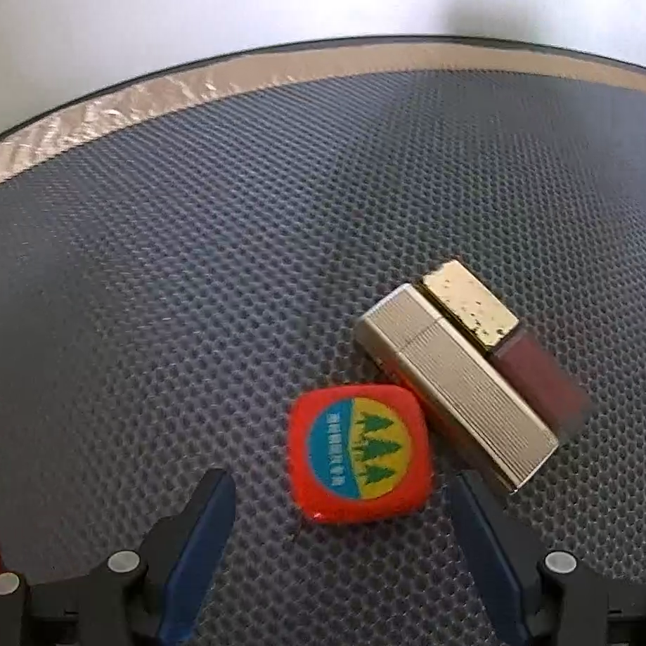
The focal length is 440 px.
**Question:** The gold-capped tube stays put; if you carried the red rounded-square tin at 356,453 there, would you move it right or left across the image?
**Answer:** Right.

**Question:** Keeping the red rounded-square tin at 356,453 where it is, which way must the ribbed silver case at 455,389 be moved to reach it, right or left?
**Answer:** Left.

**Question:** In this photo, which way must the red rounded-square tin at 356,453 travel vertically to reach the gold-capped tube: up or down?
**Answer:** Up.

